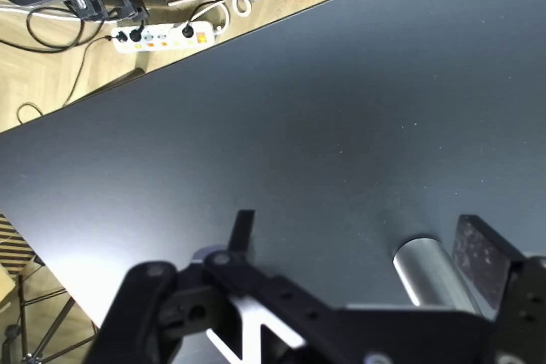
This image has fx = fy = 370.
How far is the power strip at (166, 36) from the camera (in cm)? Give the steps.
Physical size ~ 30.7 cm
Endpoints: (112, 40), (213, 33)
Size in pixels = sqrt((213 - 112)**2 + (40 - 33)**2) = 101 px
Distance = focal length * physical size / size in pixels = 370 * 30.7 / 101 = 112.5 cm
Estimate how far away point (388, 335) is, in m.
0.083
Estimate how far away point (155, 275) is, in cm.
10.4
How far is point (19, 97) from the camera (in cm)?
124.8
